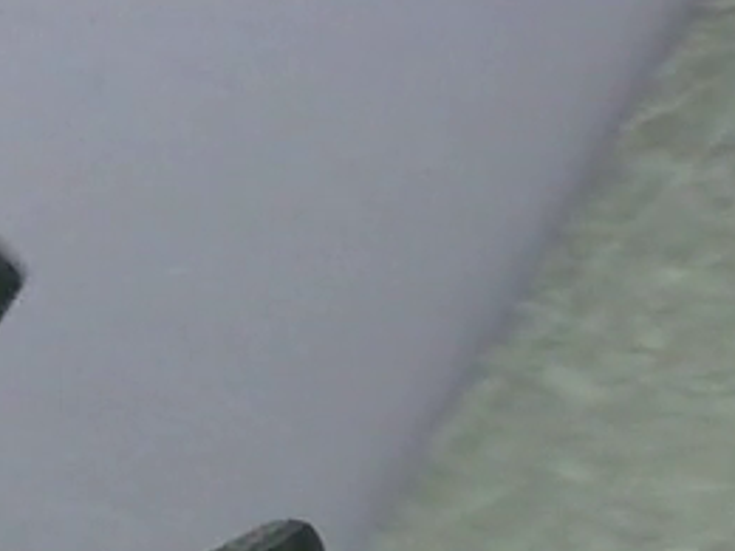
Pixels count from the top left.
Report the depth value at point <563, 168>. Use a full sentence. The camera is separated from point <563, 168> by 0.782 m.
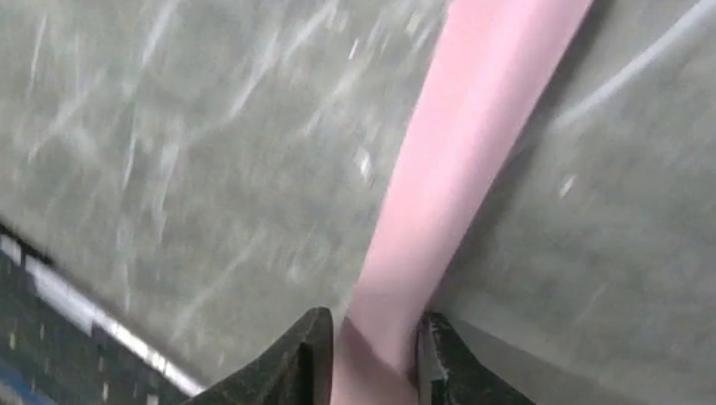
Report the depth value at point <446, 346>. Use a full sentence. The camera is separated from point <446, 346> by 0.113 m.
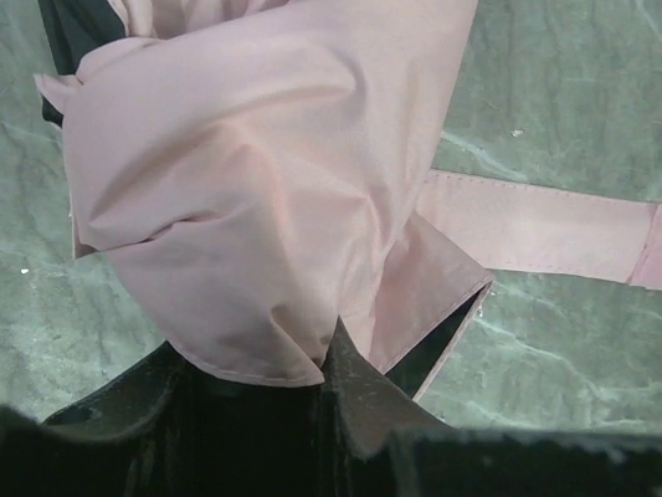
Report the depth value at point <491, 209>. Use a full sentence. The camera is separated from point <491, 209> by 0.178 m.
